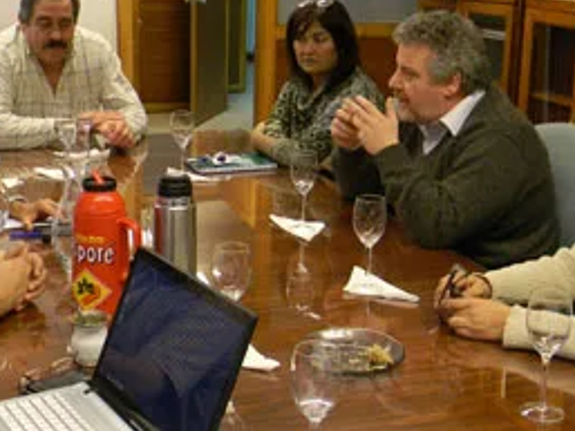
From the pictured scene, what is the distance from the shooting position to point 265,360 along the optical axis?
5.59 feet

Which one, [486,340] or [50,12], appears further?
[50,12]

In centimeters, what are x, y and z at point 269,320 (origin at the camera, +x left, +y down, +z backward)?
(3, 19, -190)

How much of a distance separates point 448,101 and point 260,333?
1.03 metres

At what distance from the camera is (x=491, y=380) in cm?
168

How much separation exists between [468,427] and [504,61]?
4.05 metres

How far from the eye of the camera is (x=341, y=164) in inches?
114

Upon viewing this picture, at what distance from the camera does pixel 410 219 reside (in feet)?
7.92

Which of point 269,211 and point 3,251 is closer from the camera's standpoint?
point 3,251

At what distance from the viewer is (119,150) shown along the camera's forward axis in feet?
10.8

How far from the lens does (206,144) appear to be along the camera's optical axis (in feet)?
11.5

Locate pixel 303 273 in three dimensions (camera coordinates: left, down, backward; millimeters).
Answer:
(-32, 120, -2171)

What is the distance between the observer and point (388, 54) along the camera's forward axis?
5.93 metres

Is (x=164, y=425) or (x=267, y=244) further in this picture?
(x=267, y=244)

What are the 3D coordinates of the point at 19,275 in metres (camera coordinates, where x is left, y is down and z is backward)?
(0.49, 0.11, -1.90)

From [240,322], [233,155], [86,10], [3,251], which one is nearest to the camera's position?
[240,322]

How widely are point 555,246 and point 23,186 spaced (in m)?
1.41

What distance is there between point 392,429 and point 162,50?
6.53m

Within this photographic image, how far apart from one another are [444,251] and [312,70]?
1212 mm

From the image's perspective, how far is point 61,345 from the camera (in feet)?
5.78

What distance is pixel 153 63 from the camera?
25.3 feet

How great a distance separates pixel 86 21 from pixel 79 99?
1.38m

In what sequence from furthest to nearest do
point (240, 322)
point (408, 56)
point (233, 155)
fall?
point (233, 155) > point (408, 56) > point (240, 322)
